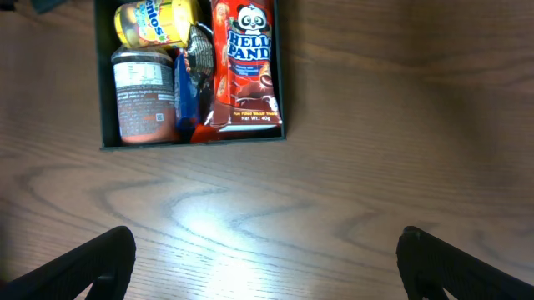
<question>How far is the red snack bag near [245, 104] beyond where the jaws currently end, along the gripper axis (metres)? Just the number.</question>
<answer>0.180</answer>
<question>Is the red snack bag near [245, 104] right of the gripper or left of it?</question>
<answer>left</answer>
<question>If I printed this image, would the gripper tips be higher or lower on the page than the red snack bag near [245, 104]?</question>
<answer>lower</answer>
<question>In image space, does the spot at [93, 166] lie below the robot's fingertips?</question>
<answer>no</answer>
